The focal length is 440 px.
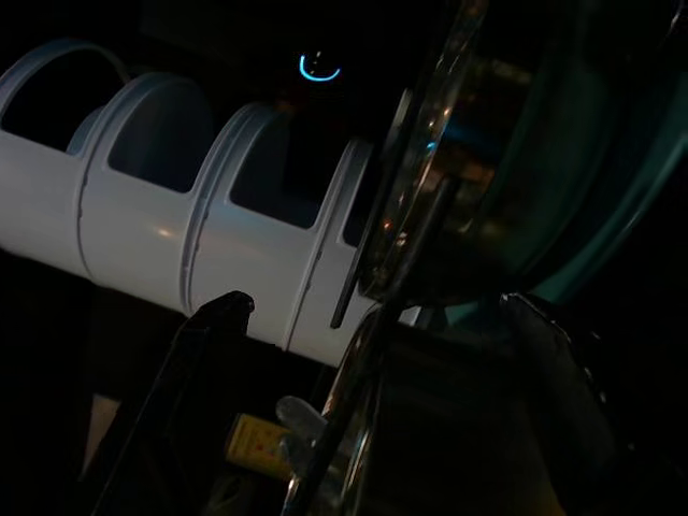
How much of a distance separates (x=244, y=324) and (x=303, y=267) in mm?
269

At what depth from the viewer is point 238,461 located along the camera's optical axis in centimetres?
59.8

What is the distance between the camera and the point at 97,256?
0.402 m

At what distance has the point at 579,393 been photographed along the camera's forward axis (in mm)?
74

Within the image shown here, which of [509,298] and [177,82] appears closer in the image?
[509,298]

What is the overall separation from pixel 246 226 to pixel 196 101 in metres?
0.197

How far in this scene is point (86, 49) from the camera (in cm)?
42.7

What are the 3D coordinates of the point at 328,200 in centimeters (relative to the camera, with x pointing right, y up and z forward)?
(-1.7, 4.9, 39.5)

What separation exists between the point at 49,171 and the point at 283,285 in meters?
0.229

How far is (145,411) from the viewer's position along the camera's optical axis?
68mm

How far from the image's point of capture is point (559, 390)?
0.264 feet

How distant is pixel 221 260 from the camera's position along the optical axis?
385mm

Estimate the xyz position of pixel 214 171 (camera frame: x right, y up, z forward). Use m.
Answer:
(-0.120, 0.076, 0.395)

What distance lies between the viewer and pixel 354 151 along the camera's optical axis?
44.2 centimetres

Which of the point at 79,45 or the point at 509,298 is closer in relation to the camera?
the point at 509,298

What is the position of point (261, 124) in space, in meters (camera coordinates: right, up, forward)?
(-0.083, 0.128, 0.425)

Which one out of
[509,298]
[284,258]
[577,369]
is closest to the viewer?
[577,369]

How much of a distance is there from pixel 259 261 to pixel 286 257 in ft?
0.080

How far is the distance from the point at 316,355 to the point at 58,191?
0.275 m

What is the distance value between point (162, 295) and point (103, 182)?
0.114 meters

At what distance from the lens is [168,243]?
1.274ft

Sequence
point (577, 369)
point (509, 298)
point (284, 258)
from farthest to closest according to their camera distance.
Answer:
1. point (284, 258)
2. point (509, 298)
3. point (577, 369)

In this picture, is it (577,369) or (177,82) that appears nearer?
(577,369)
